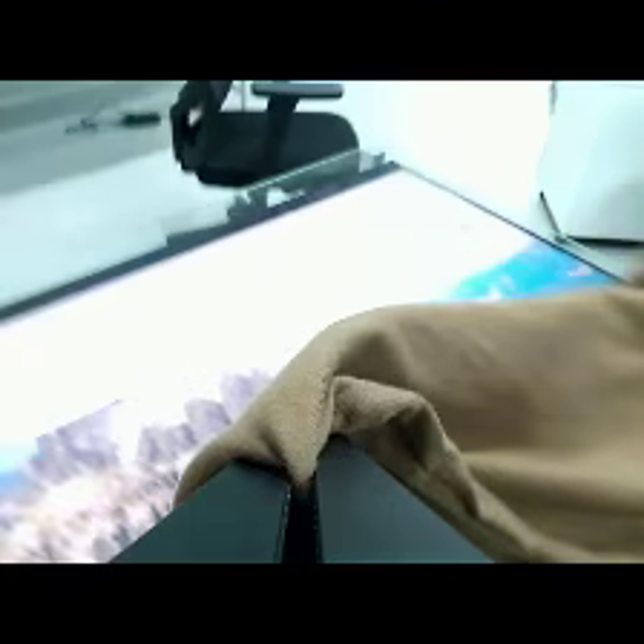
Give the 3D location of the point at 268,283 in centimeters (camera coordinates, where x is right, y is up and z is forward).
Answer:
(-5.3, 8.1, 111.9)

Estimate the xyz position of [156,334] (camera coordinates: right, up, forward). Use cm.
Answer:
(-21.3, -0.2, 101.6)

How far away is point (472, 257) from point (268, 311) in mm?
381

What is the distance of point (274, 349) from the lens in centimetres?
99.0

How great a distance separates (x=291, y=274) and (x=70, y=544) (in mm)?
560

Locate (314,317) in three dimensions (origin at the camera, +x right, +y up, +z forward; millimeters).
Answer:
(21, 24, 1050)

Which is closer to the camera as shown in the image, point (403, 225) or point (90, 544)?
point (90, 544)

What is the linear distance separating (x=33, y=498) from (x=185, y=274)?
18.01 inches

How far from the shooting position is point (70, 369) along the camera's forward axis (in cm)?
95.7

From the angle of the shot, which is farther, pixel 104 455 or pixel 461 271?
pixel 461 271

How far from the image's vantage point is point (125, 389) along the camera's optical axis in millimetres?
930

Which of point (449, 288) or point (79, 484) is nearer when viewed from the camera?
point (79, 484)

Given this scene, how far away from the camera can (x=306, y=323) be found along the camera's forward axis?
3.412 feet

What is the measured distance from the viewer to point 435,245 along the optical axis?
3.982 feet

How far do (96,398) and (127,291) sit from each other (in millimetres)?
230

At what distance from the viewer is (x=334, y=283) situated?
112.4cm

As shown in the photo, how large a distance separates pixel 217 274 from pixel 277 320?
0.154 meters

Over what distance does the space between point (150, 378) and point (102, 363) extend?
0.078 m

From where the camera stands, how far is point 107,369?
3.145ft

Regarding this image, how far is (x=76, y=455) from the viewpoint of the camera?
0.844 m

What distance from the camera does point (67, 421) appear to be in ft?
2.907
